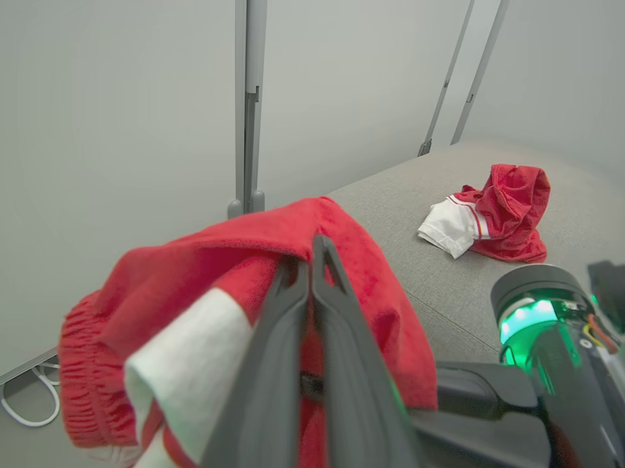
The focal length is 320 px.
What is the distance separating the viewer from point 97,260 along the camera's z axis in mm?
582

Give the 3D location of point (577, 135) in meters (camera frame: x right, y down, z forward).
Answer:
(1.009, -0.376, 1.150)

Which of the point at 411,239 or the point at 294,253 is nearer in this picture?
the point at 294,253

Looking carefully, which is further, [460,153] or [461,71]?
[461,71]

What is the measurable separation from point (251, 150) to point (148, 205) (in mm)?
265

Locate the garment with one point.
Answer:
[194,280]

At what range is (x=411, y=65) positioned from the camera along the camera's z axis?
111.2 cm

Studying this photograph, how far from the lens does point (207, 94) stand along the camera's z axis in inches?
23.57

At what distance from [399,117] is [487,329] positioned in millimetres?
1034

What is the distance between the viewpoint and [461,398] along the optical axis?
11.2 cm

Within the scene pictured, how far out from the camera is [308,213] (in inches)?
4.33

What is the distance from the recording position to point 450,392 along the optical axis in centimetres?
11.2

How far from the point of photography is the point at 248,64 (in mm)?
640

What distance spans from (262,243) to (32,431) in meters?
0.735

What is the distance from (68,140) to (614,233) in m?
1.005

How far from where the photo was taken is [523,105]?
124.3cm

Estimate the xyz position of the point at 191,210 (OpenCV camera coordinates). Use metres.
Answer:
(-0.265, -0.051, 0.698)

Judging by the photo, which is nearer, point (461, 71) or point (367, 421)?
point (367, 421)
